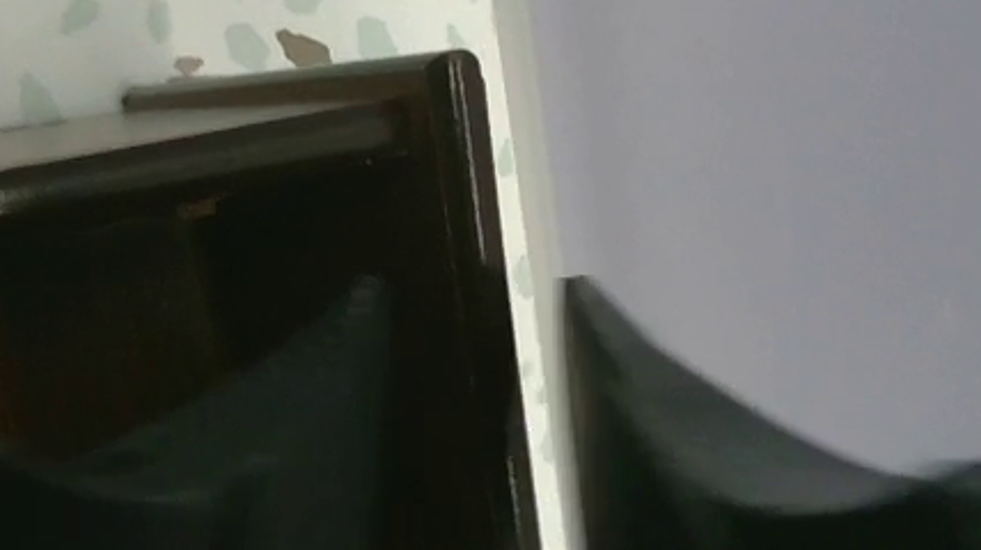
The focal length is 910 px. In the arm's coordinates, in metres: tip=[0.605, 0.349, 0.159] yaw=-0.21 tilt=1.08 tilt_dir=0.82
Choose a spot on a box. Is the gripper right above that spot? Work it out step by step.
Box: pixel (457, 152)
Spot straight below the gripper: (470, 296)
Offset right in the image ≈ -0.008 m
Offset up in the image ≈ 0.024 m
Image right, in the arm's axes = (cos(yaw), sin(yaw)) = (cos(-0.21), sin(-0.21)) = (0.978, -0.208)
Image up, in the arm's axes = (-sin(yaw), cos(yaw)) = (0.208, 0.978)
Move = offset right · image right + offset up · image up = -0.008 · (0.978, -0.208) + 0.024 · (0.208, 0.978) = (-0.003, 0.025) m
New position = tip + move = (0.605, 0.349) + (-0.003, 0.025) = (0.602, 0.374) m
Distance to move = √((-0.003)² + 0.025²) = 0.025 m
Lined up (within 0.02 m)? 0.025 ≥ 0.02, so no
